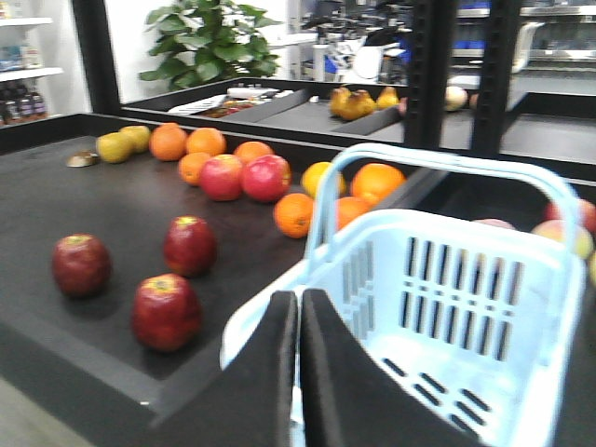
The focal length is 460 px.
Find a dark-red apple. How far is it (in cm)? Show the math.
Pixel: (166, 320)
Edge pixels: (166, 274), (166, 351)
Size in pixels = 351 - 274 = 77 px
True size: about 8.3 cm
Depth = focal length * true size / size in pixels = 460 * 8.3 / 77 = 49.6 cm
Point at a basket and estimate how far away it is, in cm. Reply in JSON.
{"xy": [464, 307], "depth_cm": 47.0}
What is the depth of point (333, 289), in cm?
41.9
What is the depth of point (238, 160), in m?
0.931
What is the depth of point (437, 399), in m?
0.445
